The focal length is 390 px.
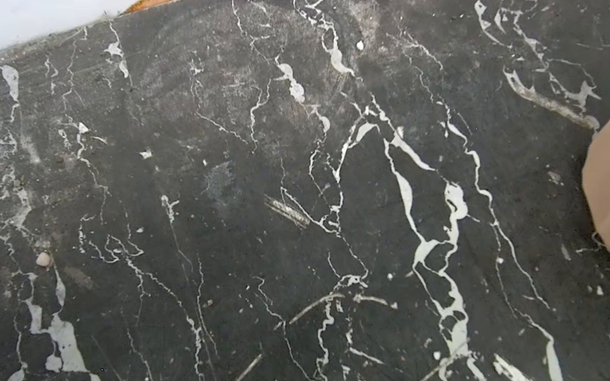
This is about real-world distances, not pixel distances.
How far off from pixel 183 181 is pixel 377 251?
11.3 centimetres

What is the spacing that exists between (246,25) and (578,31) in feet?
0.713

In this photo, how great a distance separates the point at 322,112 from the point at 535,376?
174 millimetres

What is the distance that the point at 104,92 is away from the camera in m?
0.235

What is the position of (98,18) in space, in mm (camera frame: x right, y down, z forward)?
(-145, -111, 280)

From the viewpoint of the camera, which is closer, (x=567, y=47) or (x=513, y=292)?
(x=513, y=292)

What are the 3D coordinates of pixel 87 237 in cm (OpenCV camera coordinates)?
(-11.7, 2.4, 20.0)

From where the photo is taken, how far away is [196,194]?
0.214 meters

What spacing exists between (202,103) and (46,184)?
0.319 ft

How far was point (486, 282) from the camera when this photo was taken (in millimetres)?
207

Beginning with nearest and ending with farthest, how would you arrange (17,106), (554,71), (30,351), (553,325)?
1. (30,351)
2. (553,325)
3. (17,106)
4. (554,71)

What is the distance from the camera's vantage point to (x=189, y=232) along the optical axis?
20.5 centimetres

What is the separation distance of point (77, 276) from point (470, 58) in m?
0.262

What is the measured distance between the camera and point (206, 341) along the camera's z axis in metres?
0.183

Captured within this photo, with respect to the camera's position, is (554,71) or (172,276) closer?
(172,276)

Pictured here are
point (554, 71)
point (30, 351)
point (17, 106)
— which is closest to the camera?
point (30, 351)

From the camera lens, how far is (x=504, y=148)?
0.787 feet

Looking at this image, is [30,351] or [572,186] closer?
[30,351]

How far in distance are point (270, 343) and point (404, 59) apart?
183 millimetres

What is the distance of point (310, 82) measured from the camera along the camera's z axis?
0.815 ft

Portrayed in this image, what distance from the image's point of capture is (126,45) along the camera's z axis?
24.9 centimetres

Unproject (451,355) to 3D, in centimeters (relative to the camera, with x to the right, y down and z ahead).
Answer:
(7.3, 7.8, 19.1)

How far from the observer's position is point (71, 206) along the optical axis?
20.6 cm
